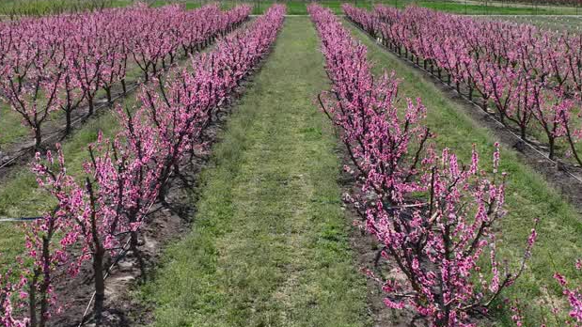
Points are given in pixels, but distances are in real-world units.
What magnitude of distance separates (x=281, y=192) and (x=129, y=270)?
4257mm

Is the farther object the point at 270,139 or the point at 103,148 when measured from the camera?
the point at 270,139

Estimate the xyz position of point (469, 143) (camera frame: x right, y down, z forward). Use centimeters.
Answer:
(472, -53, 1531)

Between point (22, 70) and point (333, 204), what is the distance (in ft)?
50.0

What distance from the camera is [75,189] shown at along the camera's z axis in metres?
8.04

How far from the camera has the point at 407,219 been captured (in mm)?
10296

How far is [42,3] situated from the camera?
6349cm

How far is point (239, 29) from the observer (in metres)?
44.6

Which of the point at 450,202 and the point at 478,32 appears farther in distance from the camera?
the point at 478,32

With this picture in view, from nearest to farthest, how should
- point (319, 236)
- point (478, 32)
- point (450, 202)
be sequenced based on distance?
point (450, 202) < point (319, 236) < point (478, 32)

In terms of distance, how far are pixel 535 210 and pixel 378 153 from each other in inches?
143

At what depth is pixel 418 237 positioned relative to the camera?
7.66 metres

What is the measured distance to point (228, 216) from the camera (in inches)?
436

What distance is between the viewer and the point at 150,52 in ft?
74.3

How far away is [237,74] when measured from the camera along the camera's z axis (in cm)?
1975

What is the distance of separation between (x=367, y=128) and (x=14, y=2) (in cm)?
6315

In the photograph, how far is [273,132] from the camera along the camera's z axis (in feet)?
56.2

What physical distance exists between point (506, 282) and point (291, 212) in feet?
16.8

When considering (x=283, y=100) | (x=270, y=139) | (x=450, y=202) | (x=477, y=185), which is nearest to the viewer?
(x=450, y=202)

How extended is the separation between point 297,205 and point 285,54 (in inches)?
906

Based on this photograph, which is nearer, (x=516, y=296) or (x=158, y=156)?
(x=516, y=296)

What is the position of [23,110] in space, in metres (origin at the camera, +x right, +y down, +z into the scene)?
(-6.52, -1.29, 14.45)

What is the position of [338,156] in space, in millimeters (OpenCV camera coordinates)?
(1221, -178, 14723)
